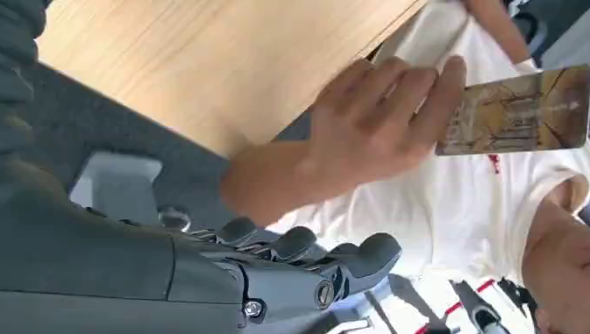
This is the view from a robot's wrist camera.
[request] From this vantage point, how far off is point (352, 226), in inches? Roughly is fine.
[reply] About 21 inches.
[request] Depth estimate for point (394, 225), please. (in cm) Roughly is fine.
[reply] About 53 centimeters.
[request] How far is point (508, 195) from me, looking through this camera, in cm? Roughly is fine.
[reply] About 55 centimeters.
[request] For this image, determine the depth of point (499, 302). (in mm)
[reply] About 1741 millimeters.
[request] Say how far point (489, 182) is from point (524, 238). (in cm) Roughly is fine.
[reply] About 9 centimeters.
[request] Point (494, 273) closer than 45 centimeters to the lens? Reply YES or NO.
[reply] NO.
